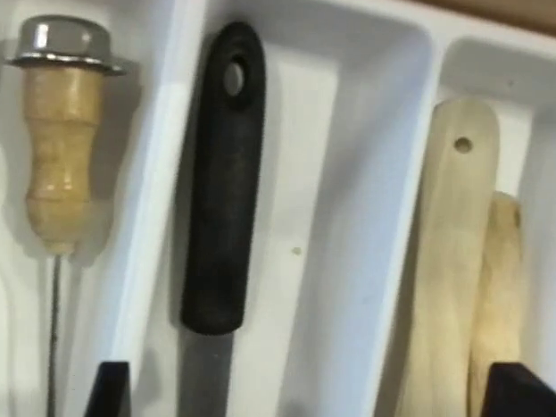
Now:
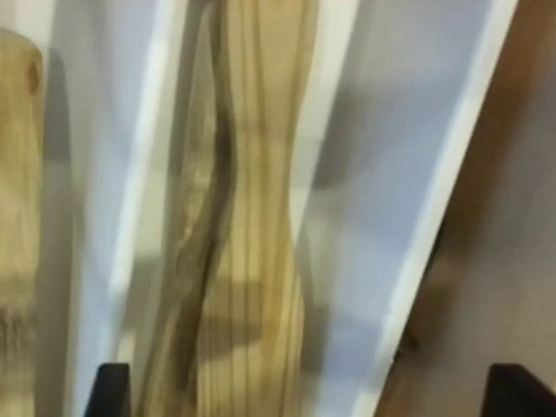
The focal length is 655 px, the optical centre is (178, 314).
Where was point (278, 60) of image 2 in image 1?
out of view
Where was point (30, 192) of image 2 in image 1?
[517, 285]
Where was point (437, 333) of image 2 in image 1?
out of view
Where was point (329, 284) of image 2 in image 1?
out of view
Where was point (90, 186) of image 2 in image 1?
[549, 285]
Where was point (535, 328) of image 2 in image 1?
out of view
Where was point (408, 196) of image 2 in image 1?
out of view
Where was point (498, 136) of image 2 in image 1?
out of view
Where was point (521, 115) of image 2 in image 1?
out of view
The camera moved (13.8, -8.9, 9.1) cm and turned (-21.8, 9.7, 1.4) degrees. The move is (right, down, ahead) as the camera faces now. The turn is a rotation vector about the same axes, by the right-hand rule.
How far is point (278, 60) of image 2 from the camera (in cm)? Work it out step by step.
In image 1: out of view, so can't triangulate
Depth by eye ≈ 19.4 cm
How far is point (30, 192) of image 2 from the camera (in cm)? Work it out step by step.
In image 1: (517, 285)
Lens distortion: small
Without the rotation = (517, 285) rotated by (21.8, -9.7, -1.4) degrees = (406, 22)
Parallax in x = 406 − 30 = 376 px
Pixels from centre = 406 − 178 = 228 px
Depth = (focal length × move right − pixels from centre × move ahead) / parallax = (655 × 13.8 − 228 × 9.1) / 376 = (9039 − 2074.8) / 376 = 6964.2 / 376 = 18.5 cm
